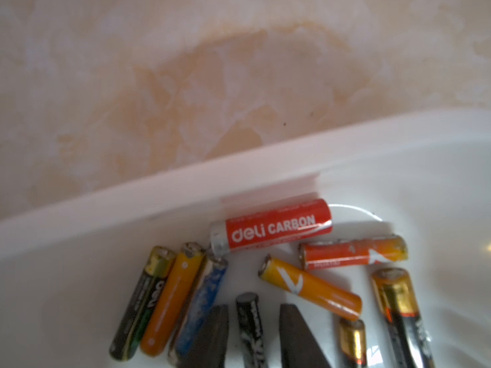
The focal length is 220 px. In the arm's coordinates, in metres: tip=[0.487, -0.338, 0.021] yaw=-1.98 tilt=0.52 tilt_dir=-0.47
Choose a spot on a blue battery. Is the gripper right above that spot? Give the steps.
Blue battery: pixel (206, 286)
Spot straight below the gripper: (253, 316)
Offset right in the image ≈ -0.019 m
Offset up in the image ≈ 0.014 m
Image right, in the arm's axes = (cos(yaw), sin(yaw)) = (cos(-1.98), sin(-1.98)) = (-0.398, -0.917)
Image up, in the arm's axes = (-sin(yaw), cos(yaw)) = (0.917, -0.398)
Move = offset right * image right + offset up * image up = -0.019 * (-0.398, -0.917) + 0.014 * (0.917, -0.398) = (0.020, 0.012) m
Goal = tip + move = (0.487, -0.338) + (0.020, 0.012) = (0.507, -0.326) m
Length of the move = sqrt(0.020^2 + 0.012^2) = 0.023 m
Lined up (within 0.02 m)? 0.023 >= 0.02, so no
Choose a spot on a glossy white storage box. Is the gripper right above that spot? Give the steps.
Glossy white storage box: pixel (14, 327)
Spot straight below the gripper: (253, 316)
Offset right in the image ≈ -0.107 m
Offset up in the image ≈ -0.007 m
Image right, in the arm's axes = (cos(yaw), sin(yaw)) = (cos(-1.98), sin(-1.98)) = (-0.398, -0.917)
Image up, in the arm's axes = (-sin(yaw), cos(yaw)) = (0.917, -0.398)
Move = offset right * image right + offset up * image up = -0.107 * (-0.398, -0.917) + (-0.007) * (0.917, -0.398) = (0.036, 0.101) m
Goal = tip + move = (0.487, -0.338) + (0.036, 0.101) = (0.523, -0.237) m
Length of the move = sqrt(0.036^2 + 0.101^2) = 0.107 m
Lined up (within 0.02 m)? 0.107 >= 0.02, so no
